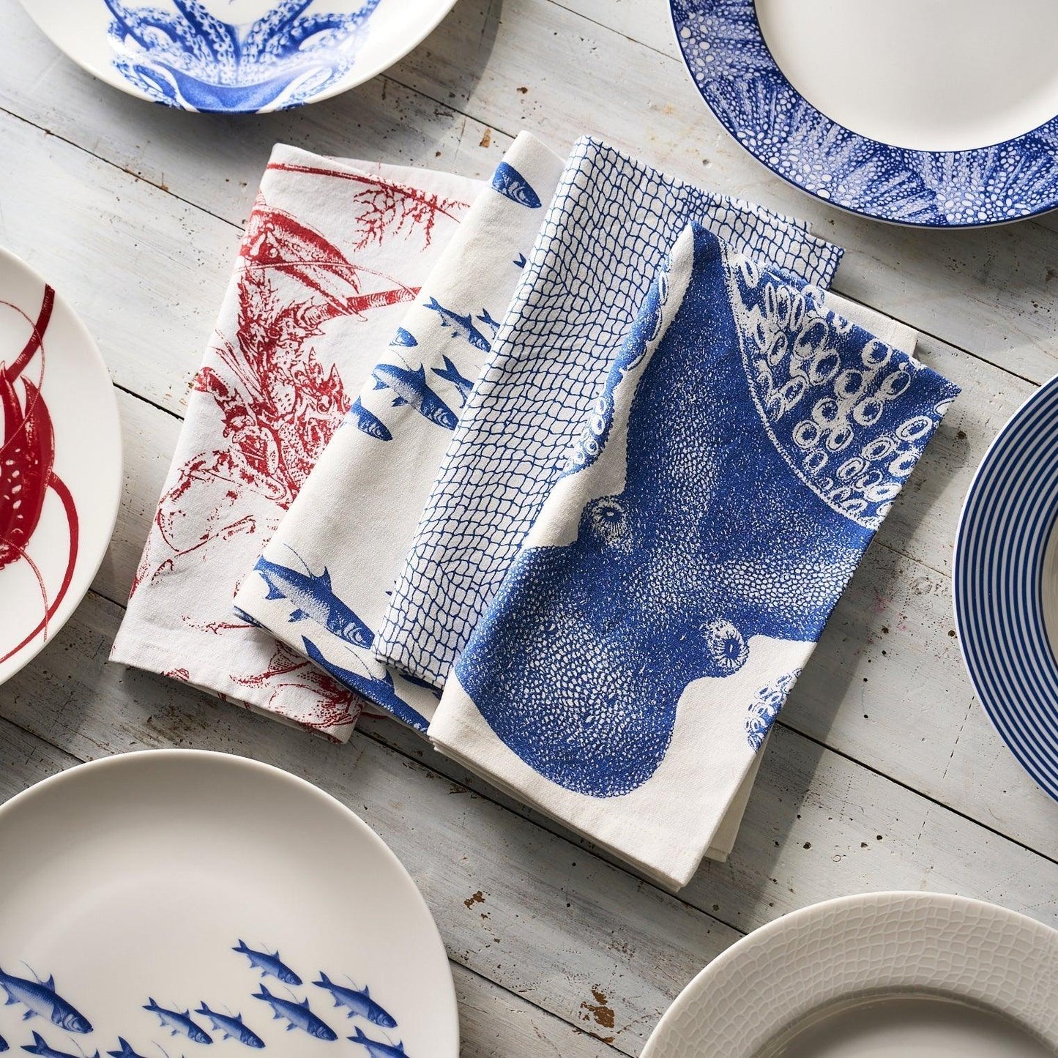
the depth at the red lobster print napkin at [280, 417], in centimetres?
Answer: I'd estimate 66.0 centimetres.
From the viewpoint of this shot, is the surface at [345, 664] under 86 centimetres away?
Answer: Yes.
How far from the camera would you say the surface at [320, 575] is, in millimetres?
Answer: Approximately 628 millimetres.
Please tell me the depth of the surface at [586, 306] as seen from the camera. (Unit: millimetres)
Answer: The depth is 639 millimetres.
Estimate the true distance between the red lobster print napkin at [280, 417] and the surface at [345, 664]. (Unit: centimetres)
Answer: Roughly 11.5 centimetres in a straight line.
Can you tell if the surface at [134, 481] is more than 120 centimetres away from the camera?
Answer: No.
